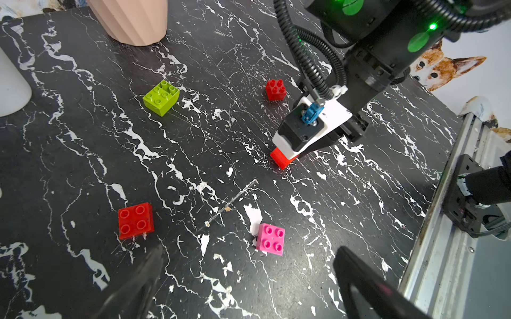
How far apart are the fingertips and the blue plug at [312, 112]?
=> 156 mm.
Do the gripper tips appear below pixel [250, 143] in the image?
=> Yes.
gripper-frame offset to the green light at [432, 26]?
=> Right by 146 mm, up by 110 mm and forward by 107 mm.
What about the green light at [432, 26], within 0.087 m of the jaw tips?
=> No.
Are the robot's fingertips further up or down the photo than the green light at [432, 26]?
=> Down.
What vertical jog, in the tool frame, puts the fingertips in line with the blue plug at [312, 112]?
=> Up by 40 mm.
